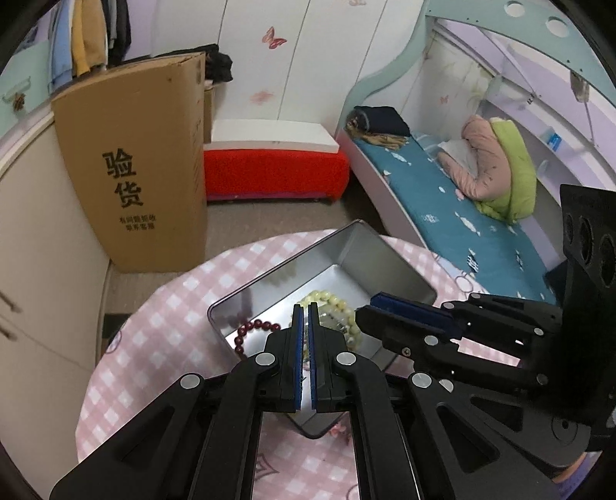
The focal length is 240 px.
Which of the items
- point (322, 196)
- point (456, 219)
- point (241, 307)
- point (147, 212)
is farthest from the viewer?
point (322, 196)

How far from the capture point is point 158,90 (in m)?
0.38

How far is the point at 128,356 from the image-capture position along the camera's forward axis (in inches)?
5.72

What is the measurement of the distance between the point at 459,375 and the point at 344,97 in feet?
4.91

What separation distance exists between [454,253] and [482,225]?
1.523 feet

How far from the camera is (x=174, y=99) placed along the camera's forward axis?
42.2 centimetres

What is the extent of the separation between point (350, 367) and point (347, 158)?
4.107ft

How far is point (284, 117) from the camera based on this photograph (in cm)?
122.2

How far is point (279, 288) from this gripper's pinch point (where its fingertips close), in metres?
0.06

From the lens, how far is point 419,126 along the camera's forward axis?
1406mm

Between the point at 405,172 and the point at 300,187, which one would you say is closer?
the point at 405,172

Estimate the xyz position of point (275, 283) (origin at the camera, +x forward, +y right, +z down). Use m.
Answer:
(0.167, -0.020, 0.019)

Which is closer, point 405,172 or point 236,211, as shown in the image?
point 405,172

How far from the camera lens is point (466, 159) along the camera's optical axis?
1108 mm

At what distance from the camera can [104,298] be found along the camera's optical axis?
74.7cm

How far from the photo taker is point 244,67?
912 mm

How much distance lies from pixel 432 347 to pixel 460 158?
1.52 metres

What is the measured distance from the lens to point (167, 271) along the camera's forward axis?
94.8 centimetres

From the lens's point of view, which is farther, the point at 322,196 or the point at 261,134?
the point at 322,196

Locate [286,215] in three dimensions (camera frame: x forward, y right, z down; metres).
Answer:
(1.297, -0.100, -0.226)

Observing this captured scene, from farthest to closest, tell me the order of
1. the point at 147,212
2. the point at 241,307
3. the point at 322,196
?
the point at 322,196 > the point at 147,212 > the point at 241,307

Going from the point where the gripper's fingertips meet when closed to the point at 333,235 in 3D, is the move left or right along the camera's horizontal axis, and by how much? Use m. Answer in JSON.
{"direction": "right", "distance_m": 0.023}

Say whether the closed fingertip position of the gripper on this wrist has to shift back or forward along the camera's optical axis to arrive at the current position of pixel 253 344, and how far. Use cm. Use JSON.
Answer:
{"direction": "forward", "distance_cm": 5.1}

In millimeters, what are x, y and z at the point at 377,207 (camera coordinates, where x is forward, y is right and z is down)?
(1069, 342, -231)

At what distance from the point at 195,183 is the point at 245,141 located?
1.351 feet

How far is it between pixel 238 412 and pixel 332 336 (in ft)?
0.16

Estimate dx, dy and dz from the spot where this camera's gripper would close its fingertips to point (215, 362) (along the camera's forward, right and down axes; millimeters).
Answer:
(35, -70, 49)
